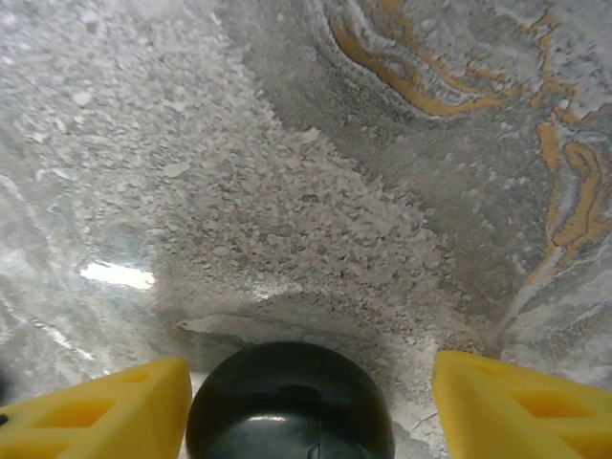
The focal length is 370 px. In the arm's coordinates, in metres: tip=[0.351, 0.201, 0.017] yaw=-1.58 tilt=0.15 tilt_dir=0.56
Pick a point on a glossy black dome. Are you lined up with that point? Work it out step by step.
Glossy black dome: at (289, 411)
Spot straight below the gripper: (311, 371)
Gap right in the image ≈ -0.003 m
Gap up in the image ≈ 0.005 m (measured parallel to the ground, though from here the point appears below the landing spot)
Image right, in the arm's axes = (cos(yaw), sin(yaw)) = (cos(-1.58), sin(-1.58)) = (-0.009, -1.000)
Image up, in the arm's axes = (-sin(yaw), cos(yaw)) = (1.000, -0.009)
Move = gap right × image right + gap up × image up = -0.003 × (-0.009, -1.000) + 0.005 × (1.000, -0.009) = (0.005, 0.003) m
Target = tip + move = (0.351, 0.201) + (0.005, 0.003) = (0.356, 0.204) m
Distance to move = √(0.005² + 0.003²) = 0.006 m
Lined up (within 0.02 m)? 0.006 < 0.02, so yes
